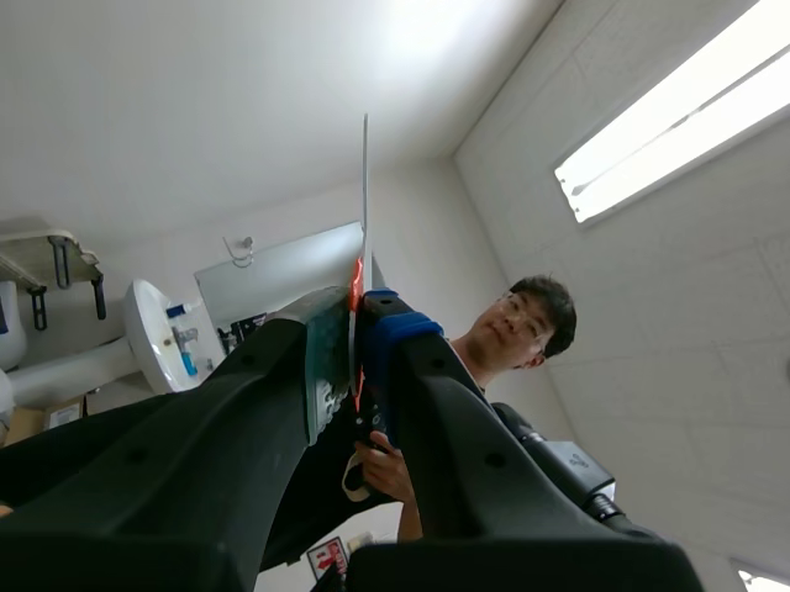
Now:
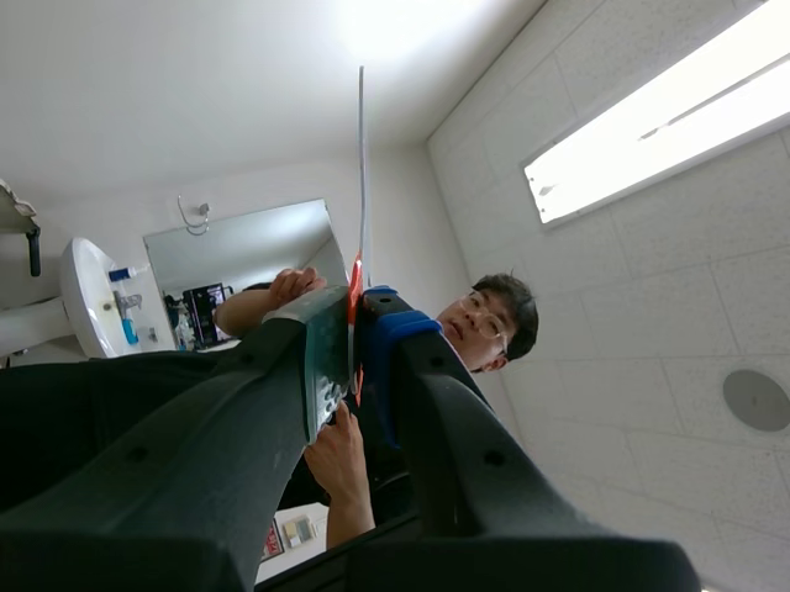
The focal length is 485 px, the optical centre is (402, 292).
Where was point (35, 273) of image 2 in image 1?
[101, 316]
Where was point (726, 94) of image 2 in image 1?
[755, 74]
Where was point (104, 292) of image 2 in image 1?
[163, 329]
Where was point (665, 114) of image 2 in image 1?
[695, 99]
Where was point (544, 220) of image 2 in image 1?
[580, 219]
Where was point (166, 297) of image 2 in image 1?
[217, 330]
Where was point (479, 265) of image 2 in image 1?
[517, 271]
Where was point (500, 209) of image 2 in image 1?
[534, 212]
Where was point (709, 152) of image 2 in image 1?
[743, 133]
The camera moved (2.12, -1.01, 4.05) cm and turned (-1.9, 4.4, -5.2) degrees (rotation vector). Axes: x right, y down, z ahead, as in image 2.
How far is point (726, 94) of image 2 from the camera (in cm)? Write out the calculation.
Match in image 1: (755, 74)
Lens distortion: small
Without the rotation = (755, 74) rotated by (1.9, -4.4, 5.2) degrees = (723, 97)
Disparity in x = 723 - 726 = -3 px, too small to triangulate
Estimated depth ~ 112.5 cm
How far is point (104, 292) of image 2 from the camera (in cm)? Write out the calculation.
Match in image 1: (163, 329)
Lens distortion: small
Without the rotation = (163, 329) rotated by (1.9, -4.4, 5.2) degrees = (113, 290)
Disparity in x = 113 - 104 = 9 px, too small to triangulate
Estimated depth ~ 193.9 cm
